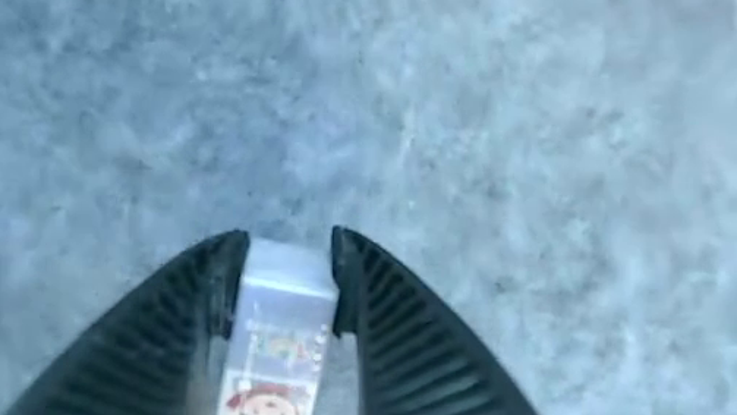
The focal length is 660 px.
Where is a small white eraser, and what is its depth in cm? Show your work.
Location: (271, 352)
Endpoints: (227, 355), (320, 374)
Size in the image = √((320 - 227)² + (374 - 355)²) = 95 px
Actual size ≈ 1.7 cm
Distance = focal length × actual size / size in the image = 660 × 1.7 / 95 = 11.8 cm
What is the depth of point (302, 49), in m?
0.14
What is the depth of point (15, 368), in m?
0.15
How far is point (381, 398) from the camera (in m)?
0.09
